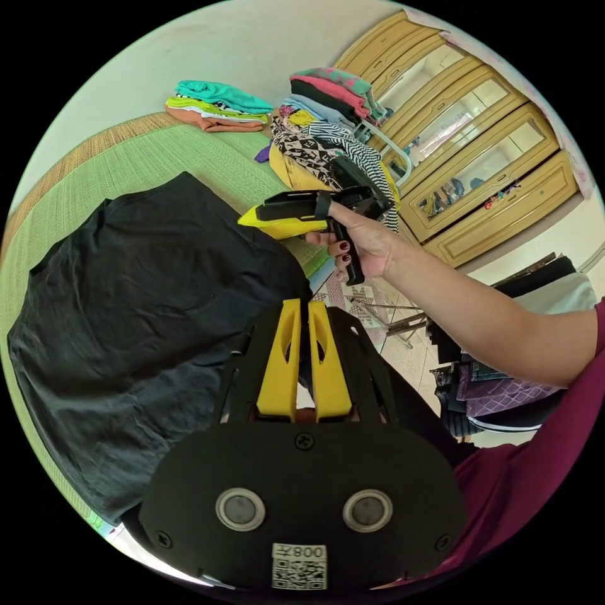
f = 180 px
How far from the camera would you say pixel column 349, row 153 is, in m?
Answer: approximately 0.461 meters
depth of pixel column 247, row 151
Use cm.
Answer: approximately 46.8 centimeters
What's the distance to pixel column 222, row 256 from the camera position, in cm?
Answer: approximately 28.3 centimeters
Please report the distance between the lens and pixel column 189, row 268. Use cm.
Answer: approximately 26.2 centimeters
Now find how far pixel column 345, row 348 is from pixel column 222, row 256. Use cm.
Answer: approximately 27.9 centimeters
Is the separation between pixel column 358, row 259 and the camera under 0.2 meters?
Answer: no
